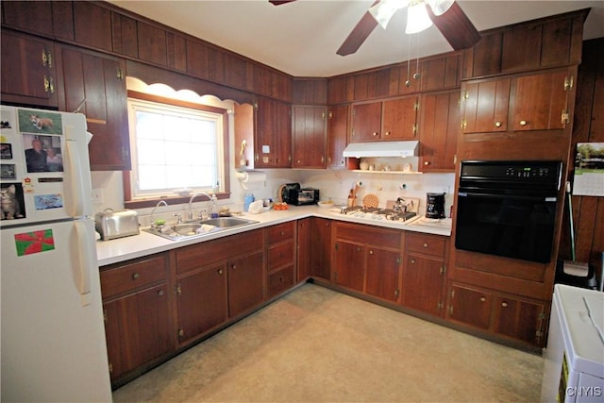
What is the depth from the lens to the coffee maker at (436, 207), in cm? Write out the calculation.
Opposite edges: (435, 192), (435, 219)
Actual size across the line of sight ≈ 27.4 cm
Apparent size = 219 - 192 = 27 px
Focal length ≈ 290 px
Depth = focal length × actual size / apparent size = 290 × 27.4 / 27 = 294.3 cm
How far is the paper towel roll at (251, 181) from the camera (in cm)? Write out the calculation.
Opposite edges: (236, 178), (266, 174)
Actual size across the line of sight ≈ 35.6 cm
Apparent size = √((266 - 236)² + (178 - 174)²) = 30 px
Depth = focal length × actual size / apparent size = 290 × 35.6 / 30 = 344.1 cm
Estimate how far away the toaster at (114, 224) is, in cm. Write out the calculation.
Opposite edges: (95, 224), (140, 224)
Actual size across the line of sight ≈ 34.0 cm
Apparent size = 140 - 95 = 45 px
Depth = focal length × actual size / apparent size = 290 × 34.0 / 45 = 219.1 cm
